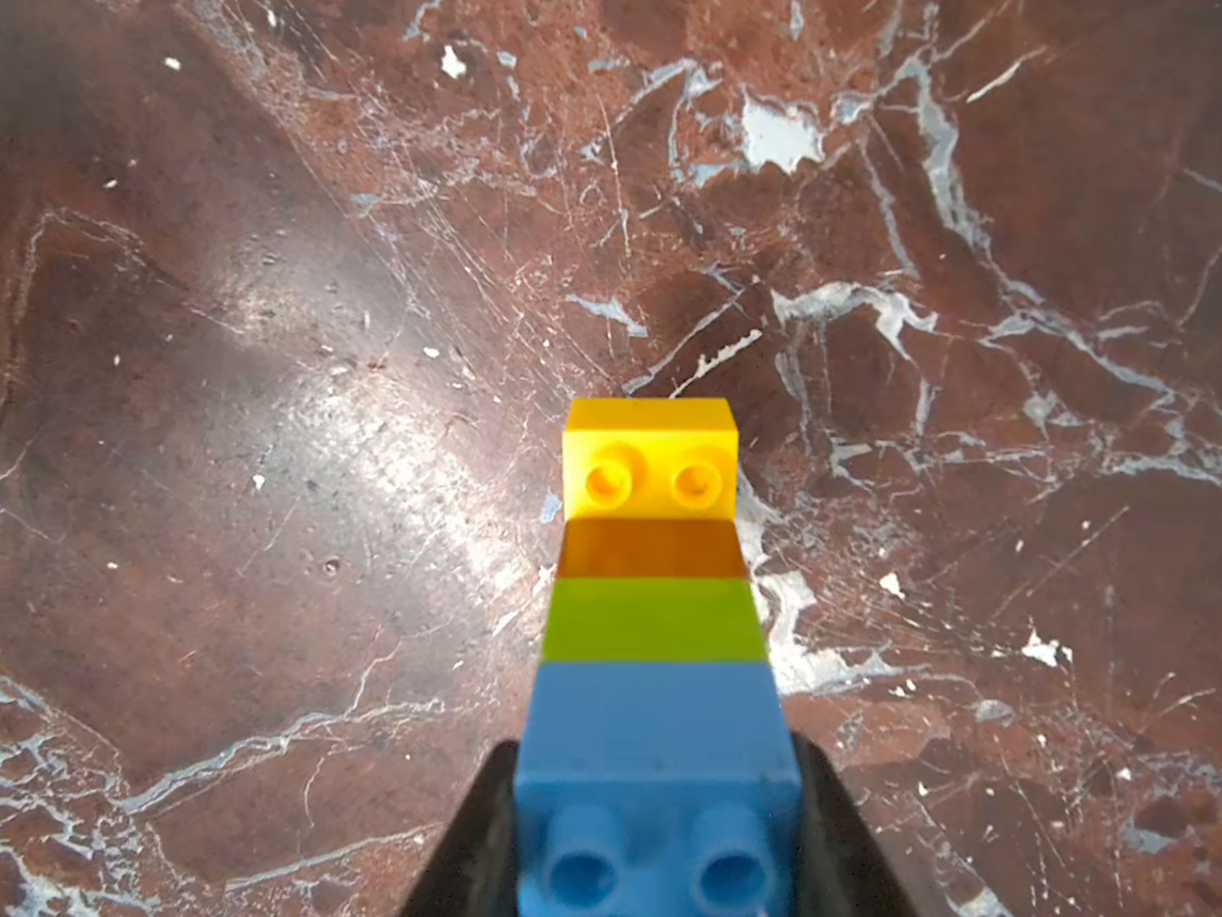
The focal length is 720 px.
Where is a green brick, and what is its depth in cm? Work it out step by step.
Pixel: (620, 619)
Edges: (549, 619), (757, 619)
Size in pixels = 757 − 549 = 208 px
True size ≈ 3.1 cm
Distance = focal length × true size ÷ size in pixels = 720 × 3.1 ÷ 208 = 10.7 cm
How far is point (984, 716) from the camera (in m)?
0.214
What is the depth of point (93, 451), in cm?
19.0
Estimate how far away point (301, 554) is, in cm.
19.8
